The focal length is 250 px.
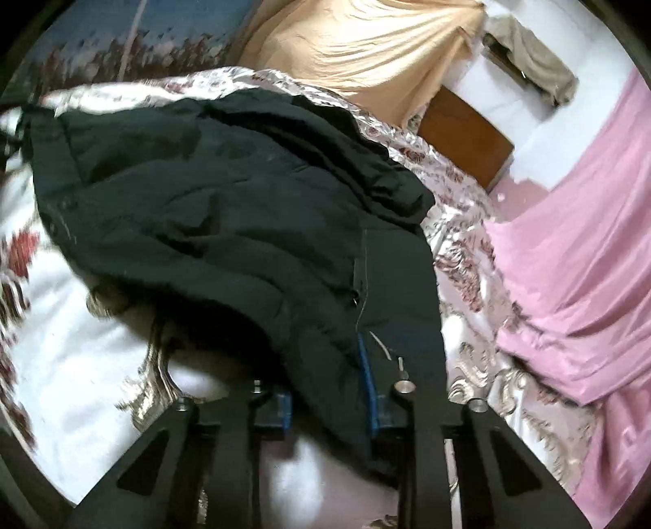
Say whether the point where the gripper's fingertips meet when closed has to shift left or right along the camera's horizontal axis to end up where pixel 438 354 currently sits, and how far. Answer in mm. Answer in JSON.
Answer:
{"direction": "right", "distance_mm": 91}

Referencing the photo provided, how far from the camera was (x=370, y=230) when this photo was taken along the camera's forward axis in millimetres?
321

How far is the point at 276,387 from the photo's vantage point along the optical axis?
8.2 centimetres

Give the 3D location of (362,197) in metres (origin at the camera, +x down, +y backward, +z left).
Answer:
(-0.125, -0.383, -0.057)

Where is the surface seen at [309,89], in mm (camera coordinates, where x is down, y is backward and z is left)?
(-783, -841, 74)

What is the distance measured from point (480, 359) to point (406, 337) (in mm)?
121

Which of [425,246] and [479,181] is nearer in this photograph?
[425,246]

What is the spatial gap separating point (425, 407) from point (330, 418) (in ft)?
0.119

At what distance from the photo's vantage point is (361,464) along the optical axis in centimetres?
8.8

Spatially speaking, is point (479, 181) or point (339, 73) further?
point (479, 181)

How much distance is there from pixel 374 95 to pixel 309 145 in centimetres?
124.4

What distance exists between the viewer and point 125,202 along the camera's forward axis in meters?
0.106

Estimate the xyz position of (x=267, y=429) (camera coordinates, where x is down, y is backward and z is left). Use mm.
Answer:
(46, -64, 18)

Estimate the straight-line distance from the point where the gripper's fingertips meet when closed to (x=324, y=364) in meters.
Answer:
0.032

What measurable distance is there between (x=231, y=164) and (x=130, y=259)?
0.184 m

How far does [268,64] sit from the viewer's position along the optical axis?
104.2 cm

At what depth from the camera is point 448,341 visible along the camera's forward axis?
0.222 meters

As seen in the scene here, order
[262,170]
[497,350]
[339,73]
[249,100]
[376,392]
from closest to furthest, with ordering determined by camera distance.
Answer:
[376,392] < [262,170] < [497,350] < [249,100] < [339,73]

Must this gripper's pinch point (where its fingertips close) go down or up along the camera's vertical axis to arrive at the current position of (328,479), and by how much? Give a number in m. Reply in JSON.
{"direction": "down", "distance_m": 0.048}

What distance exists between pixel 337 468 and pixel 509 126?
220.0cm

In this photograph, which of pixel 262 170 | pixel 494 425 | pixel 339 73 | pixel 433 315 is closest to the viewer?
pixel 494 425

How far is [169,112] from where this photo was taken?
288 millimetres

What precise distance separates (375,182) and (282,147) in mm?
162

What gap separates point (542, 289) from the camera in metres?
0.528

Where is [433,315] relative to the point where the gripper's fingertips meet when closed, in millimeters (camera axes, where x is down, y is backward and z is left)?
(2, -97, -102)

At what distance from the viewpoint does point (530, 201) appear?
1.044 metres
